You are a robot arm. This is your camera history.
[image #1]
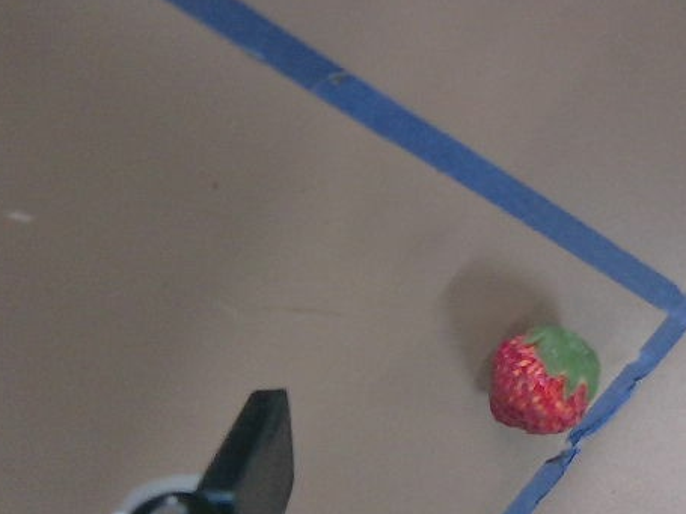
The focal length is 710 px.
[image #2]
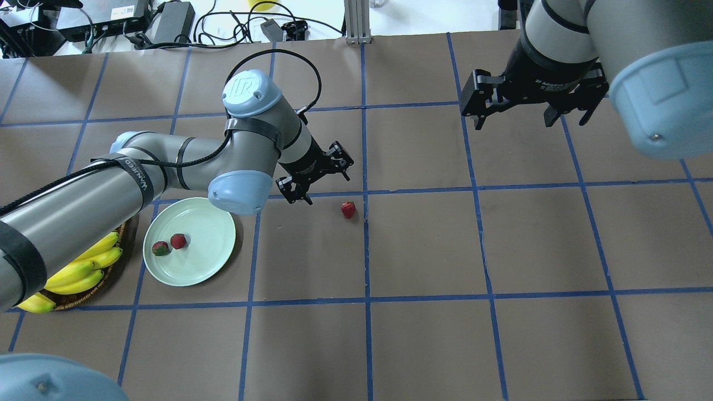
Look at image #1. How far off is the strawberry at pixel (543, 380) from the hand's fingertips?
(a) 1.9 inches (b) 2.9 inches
a
